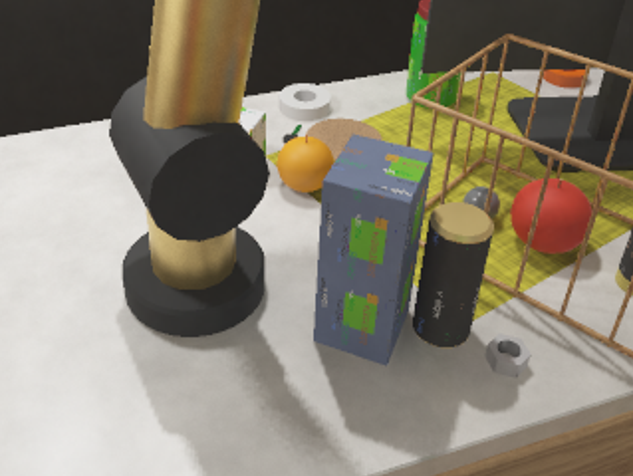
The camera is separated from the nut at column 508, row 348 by 700 millimetres.
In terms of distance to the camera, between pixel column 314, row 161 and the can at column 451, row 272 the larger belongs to pixel column 314, row 161.
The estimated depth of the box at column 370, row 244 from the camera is 605 millimetres.
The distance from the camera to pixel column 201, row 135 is 571 millimetres.
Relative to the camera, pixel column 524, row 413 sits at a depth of 656 millimetres.
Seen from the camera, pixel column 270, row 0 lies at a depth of 1288 millimetres.
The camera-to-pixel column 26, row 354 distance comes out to 672 millimetres.
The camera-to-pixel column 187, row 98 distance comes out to 568 millimetres.
